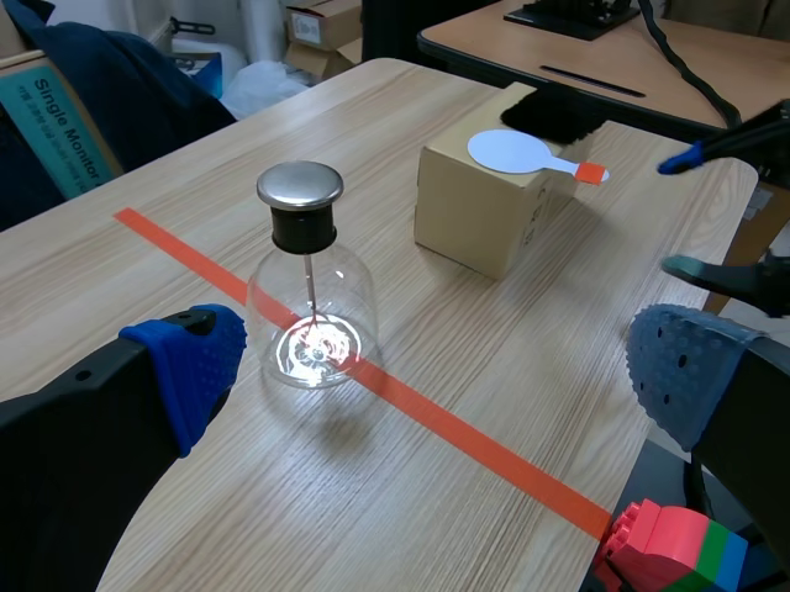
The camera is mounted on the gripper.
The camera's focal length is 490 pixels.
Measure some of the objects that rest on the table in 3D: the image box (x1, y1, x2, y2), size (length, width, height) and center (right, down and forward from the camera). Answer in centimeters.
- glass bottle: [247, 162, 380, 388], [8.1, 5.8, 15.3], [-5.7, -0.1, 32.3] cm

